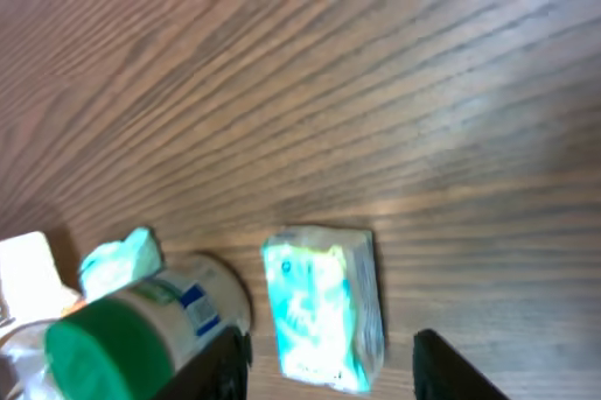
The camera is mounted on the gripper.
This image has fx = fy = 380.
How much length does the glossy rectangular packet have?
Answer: Around 7.8 centimeters, longest side.
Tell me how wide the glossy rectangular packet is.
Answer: Around 5.3 centimeters across.
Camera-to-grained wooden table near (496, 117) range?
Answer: About 14.1 centimeters from the camera.
